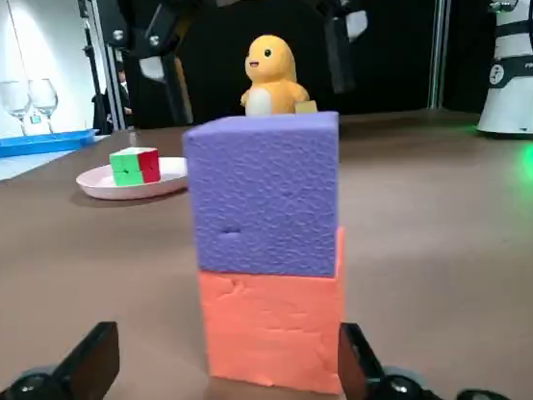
Input: Tell me the sideways offset of the orange foam block at <273, 327> relative to the end effector. Report lengths in meters. A rough figure will do. Digits only. Count left as positive.
Output: -0.02
Input: How do I reposition the tool tip sideways and up or down so it's aimed at the purple foam block at <265, 193>? Report lengths in meters. A rough figure will do. Digits only. Positive means left and down.
Output: [-0.01, -0.06]
